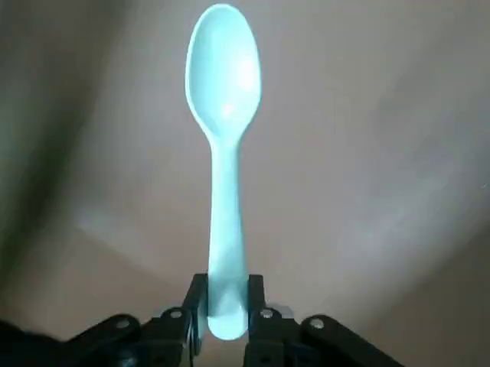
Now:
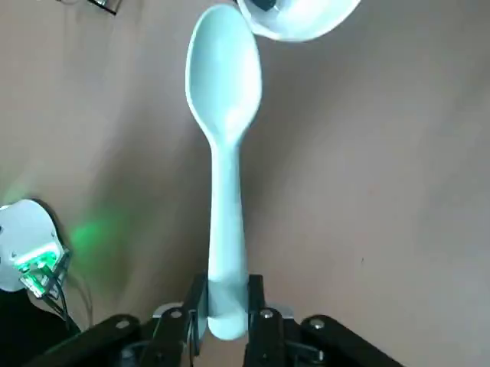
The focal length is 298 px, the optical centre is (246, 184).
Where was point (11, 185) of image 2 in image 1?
out of view
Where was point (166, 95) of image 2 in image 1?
out of view
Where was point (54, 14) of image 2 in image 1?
out of view
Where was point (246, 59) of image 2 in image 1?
moved
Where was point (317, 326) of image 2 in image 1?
on the gripper
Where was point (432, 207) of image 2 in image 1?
[275, 120]
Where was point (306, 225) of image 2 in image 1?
[159, 136]
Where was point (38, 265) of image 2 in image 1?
out of view
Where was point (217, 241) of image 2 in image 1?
moved
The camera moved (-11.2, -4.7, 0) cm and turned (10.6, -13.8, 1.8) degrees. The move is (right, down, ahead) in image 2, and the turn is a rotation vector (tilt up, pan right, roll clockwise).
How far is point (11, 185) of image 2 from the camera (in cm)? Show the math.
Same point in image 1: out of view, so can't triangulate
Depth ≈ 68.3 cm
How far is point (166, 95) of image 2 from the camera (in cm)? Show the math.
Same point in image 1: out of view, so can't triangulate
Depth ≈ 48.9 cm
